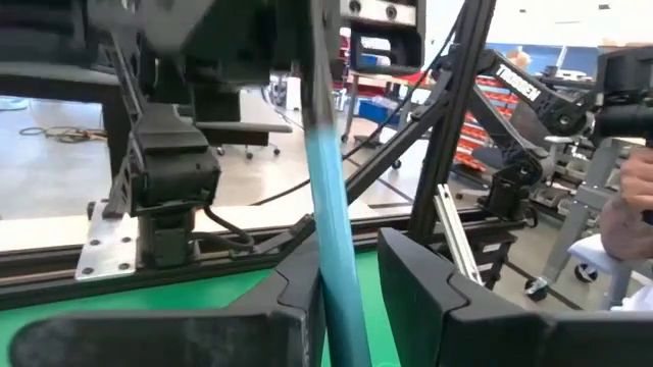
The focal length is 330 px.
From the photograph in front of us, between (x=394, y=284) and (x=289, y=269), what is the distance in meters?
0.03

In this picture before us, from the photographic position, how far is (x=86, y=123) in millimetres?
3220

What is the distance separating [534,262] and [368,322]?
2540 millimetres

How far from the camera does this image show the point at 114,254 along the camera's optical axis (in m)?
0.35

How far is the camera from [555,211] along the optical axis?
3226 mm

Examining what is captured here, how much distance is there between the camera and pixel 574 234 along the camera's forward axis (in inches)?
70.70

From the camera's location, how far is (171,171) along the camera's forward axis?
0.31 m

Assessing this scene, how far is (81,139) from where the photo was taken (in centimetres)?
298.3

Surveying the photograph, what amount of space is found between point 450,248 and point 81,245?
466 mm

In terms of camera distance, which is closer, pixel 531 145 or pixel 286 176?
pixel 531 145

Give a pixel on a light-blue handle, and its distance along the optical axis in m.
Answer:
(332,234), 0.077 m

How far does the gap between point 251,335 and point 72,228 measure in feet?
1.61

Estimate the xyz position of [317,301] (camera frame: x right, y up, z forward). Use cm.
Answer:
(-0.2, -2.4, 7.1)

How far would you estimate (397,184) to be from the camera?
3.22 meters

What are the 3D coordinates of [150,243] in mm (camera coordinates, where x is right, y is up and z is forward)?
(-184, -58, 339)

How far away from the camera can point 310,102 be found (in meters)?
0.08

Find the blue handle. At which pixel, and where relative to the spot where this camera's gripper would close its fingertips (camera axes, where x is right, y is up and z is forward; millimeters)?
(325,275), offset (-11, -1, -33)

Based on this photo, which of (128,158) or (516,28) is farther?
(516,28)

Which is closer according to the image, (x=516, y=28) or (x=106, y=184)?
(x=106, y=184)
